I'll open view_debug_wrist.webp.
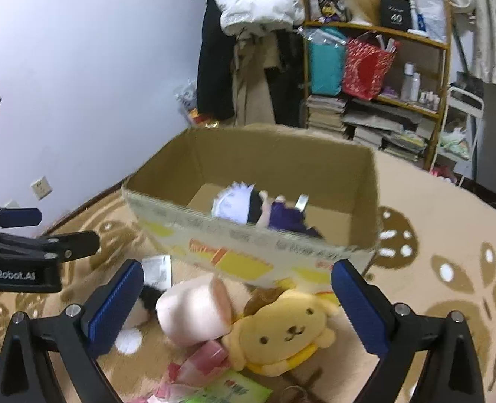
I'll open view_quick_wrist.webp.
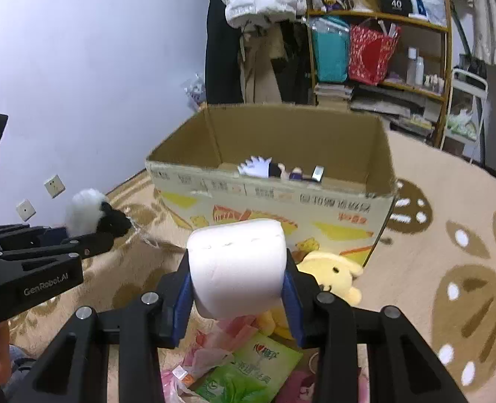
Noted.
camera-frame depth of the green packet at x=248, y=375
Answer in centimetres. Roughly 13.6 cm.
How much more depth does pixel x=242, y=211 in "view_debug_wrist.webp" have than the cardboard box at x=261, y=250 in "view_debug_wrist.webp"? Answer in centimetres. Just about 7.9 cm.
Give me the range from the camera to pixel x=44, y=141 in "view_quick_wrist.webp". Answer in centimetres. 70.3 cm from the camera.
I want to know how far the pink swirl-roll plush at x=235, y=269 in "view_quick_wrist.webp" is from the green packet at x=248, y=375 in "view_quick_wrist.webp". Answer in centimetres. 10.9 cm
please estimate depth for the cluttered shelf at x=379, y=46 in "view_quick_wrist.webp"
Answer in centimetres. I'd say 65.4 cm.
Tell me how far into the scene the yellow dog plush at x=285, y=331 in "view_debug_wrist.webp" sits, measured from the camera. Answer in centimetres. Its depth is about 16.6 cm.
